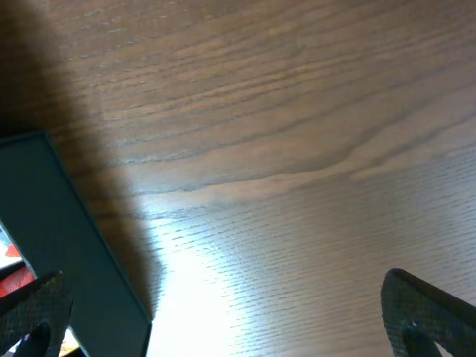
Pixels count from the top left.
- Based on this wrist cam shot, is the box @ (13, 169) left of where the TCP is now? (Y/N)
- Y
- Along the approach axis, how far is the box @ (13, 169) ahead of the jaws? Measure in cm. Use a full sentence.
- Along the gripper's pointing direction, the box @ (13, 169) lies ahead of the fingertips by 9.6 centimetres.
